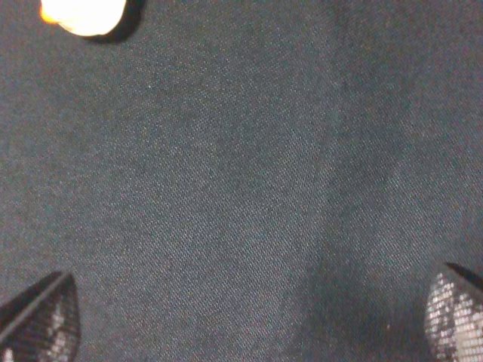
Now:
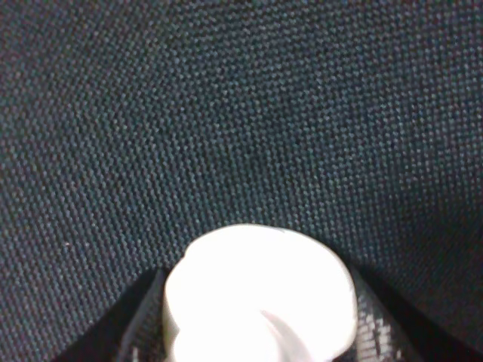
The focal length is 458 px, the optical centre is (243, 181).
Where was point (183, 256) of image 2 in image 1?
out of view
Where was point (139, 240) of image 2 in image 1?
out of view
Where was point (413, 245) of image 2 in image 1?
out of view
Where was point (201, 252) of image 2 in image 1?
out of view
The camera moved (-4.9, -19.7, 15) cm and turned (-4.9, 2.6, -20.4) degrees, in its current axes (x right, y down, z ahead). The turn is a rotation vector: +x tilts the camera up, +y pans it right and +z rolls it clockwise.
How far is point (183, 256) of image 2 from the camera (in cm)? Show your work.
In image 1: out of view, so can't triangulate
Estimated depth ≈ 11.9 cm
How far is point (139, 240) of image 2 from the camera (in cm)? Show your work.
In image 1: out of view, so can't triangulate
Estimated depth ≈ 12.2 cm
